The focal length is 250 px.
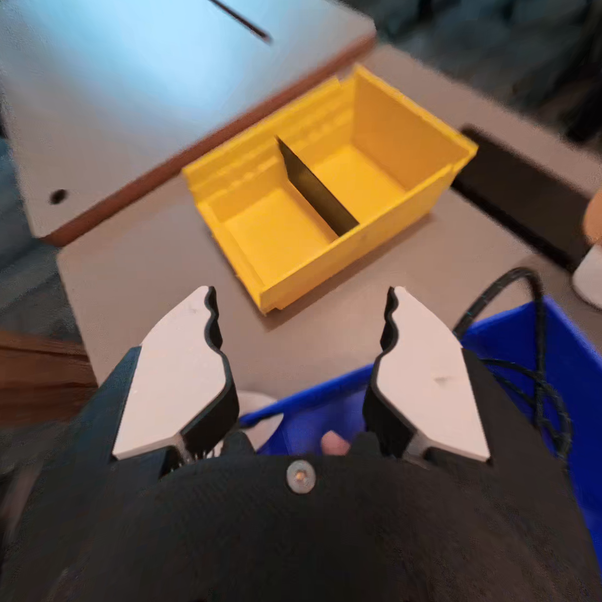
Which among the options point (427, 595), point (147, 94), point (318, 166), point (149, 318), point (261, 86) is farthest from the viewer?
point (147, 94)

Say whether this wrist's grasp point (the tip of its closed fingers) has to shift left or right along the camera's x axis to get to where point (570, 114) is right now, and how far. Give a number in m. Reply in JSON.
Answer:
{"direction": "right", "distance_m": 1.319}

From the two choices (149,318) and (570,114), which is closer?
(149,318)

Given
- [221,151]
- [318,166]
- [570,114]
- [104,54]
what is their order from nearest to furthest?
[221,151]
[318,166]
[104,54]
[570,114]

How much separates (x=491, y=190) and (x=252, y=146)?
348mm

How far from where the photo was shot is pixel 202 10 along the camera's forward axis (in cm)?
63.5

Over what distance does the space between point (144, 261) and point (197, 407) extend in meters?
0.430

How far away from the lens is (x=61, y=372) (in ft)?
2.288

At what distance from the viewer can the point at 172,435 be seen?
0.060 meters

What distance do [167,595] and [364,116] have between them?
1.575 feet

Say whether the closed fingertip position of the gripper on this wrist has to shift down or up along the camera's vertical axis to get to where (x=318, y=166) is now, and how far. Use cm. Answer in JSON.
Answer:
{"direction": "up", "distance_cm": 22.0}

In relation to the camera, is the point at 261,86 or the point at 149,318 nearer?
the point at 149,318

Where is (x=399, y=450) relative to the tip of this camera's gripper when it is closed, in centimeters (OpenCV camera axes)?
(2.6, 4.8, -7.7)

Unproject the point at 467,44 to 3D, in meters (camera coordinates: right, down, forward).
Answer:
(1.014, -1.560, 1.537)

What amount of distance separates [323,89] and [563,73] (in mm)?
1642

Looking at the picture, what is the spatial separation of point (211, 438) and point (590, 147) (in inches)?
75.01

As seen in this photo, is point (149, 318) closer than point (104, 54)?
Yes

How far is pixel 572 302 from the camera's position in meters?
0.301

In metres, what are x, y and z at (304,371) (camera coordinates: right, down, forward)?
(0.004, 0.089, 0.321)

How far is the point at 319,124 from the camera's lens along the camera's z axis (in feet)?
1.234

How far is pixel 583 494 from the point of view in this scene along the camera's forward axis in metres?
0.235

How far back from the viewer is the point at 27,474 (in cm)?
34.6

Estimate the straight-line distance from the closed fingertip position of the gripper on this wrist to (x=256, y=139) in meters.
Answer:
0.297

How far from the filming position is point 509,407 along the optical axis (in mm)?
68

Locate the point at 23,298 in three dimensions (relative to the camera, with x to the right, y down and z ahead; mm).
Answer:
(-1520, -11, 1381)

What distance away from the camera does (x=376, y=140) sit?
385 mm
